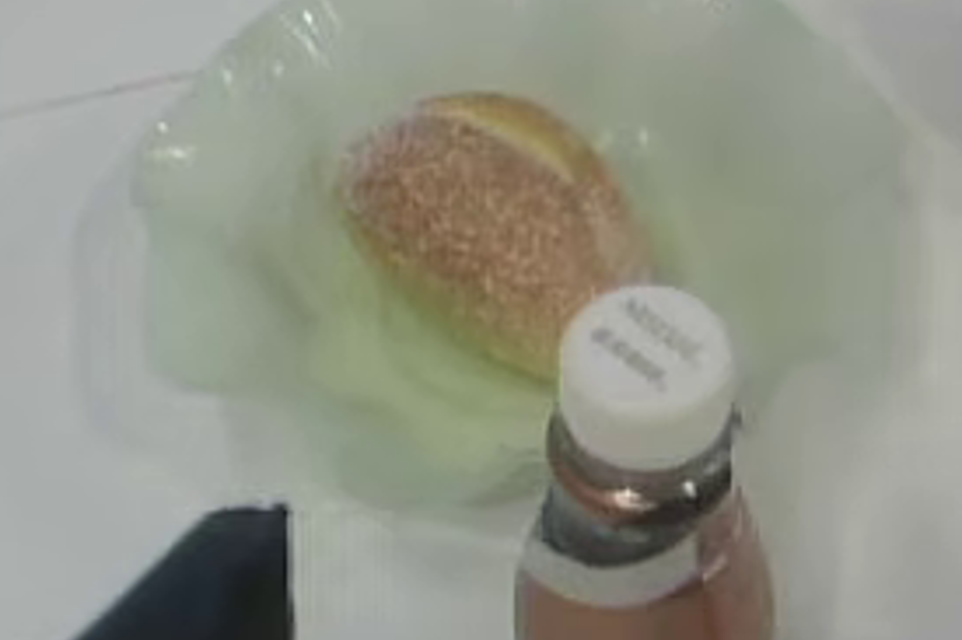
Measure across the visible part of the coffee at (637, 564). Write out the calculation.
Real size ≈ 5.1 cm
Endpoints: (515, 576), (765, 553)
Size in the image = √((765 − 515)² + (576 − 553)²) = 251 px
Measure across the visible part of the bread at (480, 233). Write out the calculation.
Real size ≈ 6.6 cm
Endpoints: (411, 303), (577, 137)
Size in the image = √((577 − 411)² + (303 − 137)²) = 235 px
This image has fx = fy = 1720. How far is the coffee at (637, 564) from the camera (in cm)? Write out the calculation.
Distance from the camera = focal length × real size ÷ size in the image = 1720 × 5.1 ÷ 251 = 34.9 cm
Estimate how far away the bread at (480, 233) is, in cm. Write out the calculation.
Distance from the camera = focal length × real size ÷ size in the image = 1720 × 6.6 ÷ 235 = 48.3 cm
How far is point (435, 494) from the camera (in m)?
0.43
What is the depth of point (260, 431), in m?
0.49
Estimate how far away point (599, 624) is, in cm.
34.0
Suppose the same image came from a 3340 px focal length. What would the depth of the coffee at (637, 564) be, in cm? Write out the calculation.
Distance from the camera = focal length × real size ÷ size in the image = 3340 × 5.1 ÷ 251 = 67.9 cm
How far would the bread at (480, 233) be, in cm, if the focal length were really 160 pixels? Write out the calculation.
Distance from the camera = focal length × real size ÷ size in the image = 160 × 6.6 ÷ 235 = 4.5 cm
